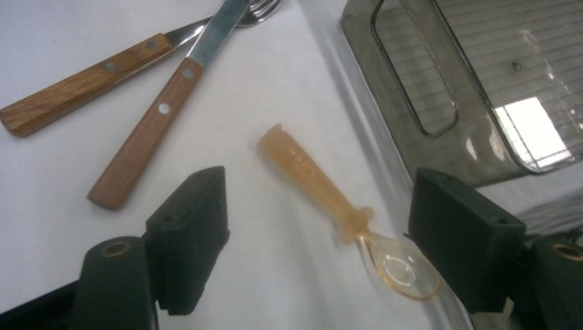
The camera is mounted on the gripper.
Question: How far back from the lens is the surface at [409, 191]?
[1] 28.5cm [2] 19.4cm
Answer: [2] 19.4cm

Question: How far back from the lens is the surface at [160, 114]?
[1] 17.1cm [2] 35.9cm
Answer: [1] 17.1cm

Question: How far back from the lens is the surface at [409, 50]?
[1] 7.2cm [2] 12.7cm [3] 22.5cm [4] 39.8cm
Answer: [3] 22.5cm

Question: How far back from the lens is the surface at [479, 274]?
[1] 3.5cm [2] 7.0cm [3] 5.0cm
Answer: [2] 7.0cm

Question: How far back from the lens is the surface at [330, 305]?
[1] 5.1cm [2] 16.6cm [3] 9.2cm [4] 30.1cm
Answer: [2] 16.6cm

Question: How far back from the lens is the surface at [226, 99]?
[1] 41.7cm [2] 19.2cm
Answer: [2] 19.2cm

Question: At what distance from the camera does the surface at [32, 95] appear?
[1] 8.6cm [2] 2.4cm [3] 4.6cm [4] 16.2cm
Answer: [4] 16.2cm

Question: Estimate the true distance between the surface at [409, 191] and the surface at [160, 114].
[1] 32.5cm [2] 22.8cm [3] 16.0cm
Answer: [3] 16.0cm

